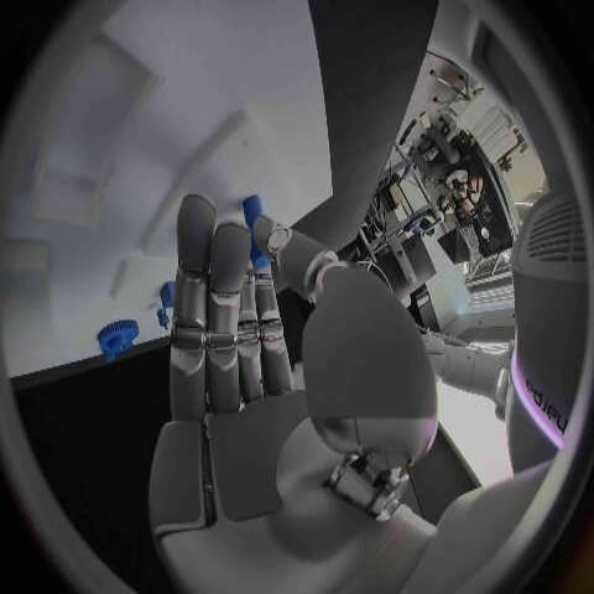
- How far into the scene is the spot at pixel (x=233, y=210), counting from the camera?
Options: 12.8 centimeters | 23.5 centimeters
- 12.8 centimeters
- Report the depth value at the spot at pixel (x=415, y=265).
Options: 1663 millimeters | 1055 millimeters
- 1055 millimeters
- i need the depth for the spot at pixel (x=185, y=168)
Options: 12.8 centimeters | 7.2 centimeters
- 7.2 centimeters
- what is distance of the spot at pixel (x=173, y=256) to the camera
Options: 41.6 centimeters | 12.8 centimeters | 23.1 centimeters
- 12.8 centimeters
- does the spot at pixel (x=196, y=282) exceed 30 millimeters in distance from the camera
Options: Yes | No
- Yes
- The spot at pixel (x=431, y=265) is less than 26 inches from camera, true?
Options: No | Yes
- No
